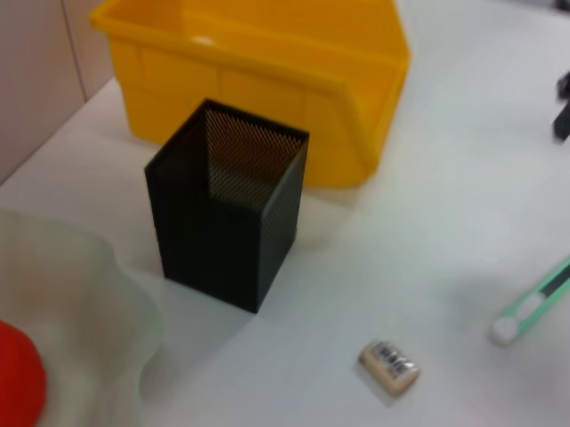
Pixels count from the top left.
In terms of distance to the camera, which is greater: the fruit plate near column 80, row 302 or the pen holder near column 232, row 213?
the fruit plate
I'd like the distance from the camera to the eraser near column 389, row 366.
roughly 34 cm
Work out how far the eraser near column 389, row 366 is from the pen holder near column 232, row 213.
roughly 14 cm
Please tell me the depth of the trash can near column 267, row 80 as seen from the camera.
roughly 37 cm
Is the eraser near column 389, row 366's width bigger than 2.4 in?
no
